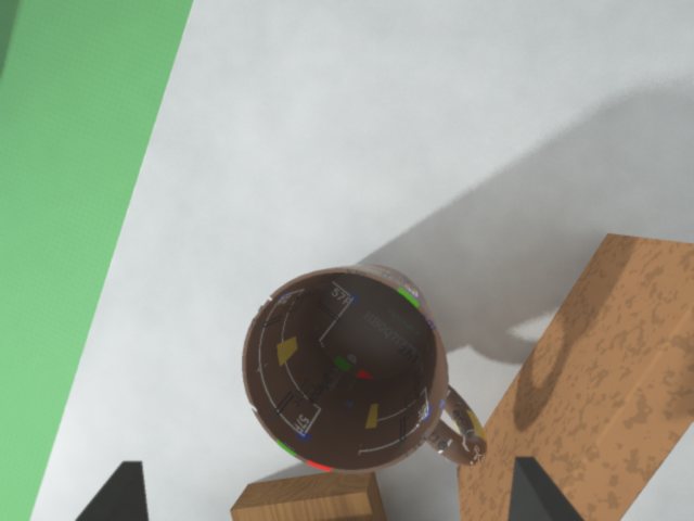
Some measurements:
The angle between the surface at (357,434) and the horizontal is 85°.
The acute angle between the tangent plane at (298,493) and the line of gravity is 0°.
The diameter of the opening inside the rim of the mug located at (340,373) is 2.8 inches.
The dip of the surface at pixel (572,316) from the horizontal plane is 90°.
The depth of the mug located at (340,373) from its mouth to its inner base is 2.9 inches.
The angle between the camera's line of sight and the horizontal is 78°.
